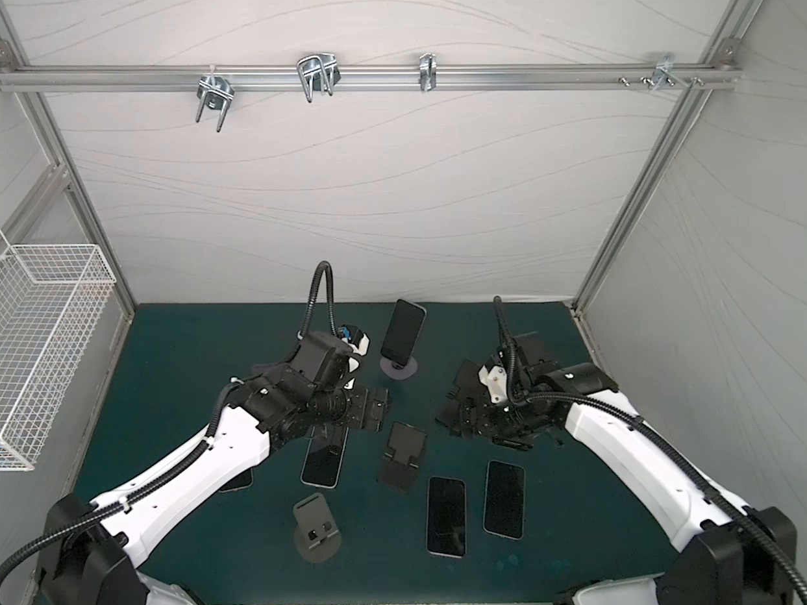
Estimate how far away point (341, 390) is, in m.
0.694
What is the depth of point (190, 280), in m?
1.202
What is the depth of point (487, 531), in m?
0.867
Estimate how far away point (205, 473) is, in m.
0.478
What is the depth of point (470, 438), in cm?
75.0
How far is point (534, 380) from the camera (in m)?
0.618
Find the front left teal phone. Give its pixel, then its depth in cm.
(502, 481), 92.2 cm
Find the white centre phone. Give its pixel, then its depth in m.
(311, 471), 0.934 m
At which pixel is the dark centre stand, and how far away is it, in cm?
(401, 460), 91.5 cm
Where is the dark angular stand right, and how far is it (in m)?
(460, 409), 0.762 m
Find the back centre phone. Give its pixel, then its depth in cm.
(407, 321), 100.8 cm
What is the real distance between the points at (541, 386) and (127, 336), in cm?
99.1
